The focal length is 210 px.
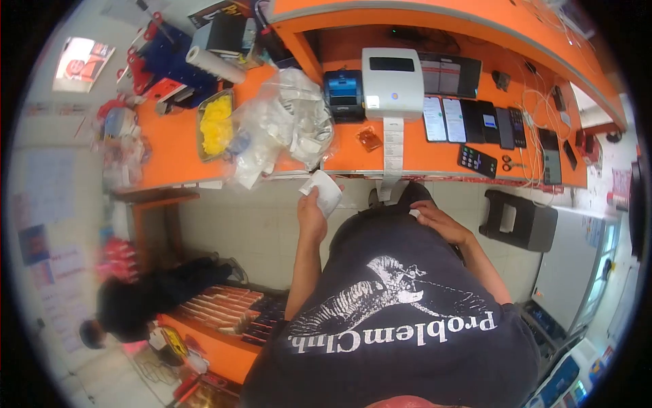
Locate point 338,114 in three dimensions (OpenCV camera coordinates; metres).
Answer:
(0.041, -0.313, 0.638)

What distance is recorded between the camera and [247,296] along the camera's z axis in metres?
1.52

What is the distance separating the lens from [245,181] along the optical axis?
2.189ft

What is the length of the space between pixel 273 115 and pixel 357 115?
0.27 m

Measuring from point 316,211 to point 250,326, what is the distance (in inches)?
46.57

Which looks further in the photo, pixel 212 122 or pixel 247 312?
pixel 247 312

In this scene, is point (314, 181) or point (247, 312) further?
point (247, 312)

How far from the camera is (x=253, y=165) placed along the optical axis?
671 mm

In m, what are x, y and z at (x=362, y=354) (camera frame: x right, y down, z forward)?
(0.038, 0.151, 0.178)

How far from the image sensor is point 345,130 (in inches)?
26.57

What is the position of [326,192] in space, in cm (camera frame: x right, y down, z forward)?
(0.1, -4.2, 52.2)

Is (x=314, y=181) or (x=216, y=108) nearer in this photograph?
(x=314, y=181)

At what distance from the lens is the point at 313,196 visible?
487 millimetres

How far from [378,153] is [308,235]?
0.38 m

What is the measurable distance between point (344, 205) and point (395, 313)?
130.7 centimetres

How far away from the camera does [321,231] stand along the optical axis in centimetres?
48.9

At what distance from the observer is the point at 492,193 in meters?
1.11

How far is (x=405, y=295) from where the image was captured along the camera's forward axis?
0.730 ft

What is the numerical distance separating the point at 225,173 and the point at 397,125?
634mm

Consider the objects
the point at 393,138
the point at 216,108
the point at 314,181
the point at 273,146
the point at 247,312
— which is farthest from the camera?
the point at 247,312

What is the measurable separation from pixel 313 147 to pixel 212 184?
2.292ft

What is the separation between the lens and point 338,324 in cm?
21.7

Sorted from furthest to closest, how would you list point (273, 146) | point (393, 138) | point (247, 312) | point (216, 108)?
point (247, 312)
point (216, 108)
point (273, 146)
point (393, 138)
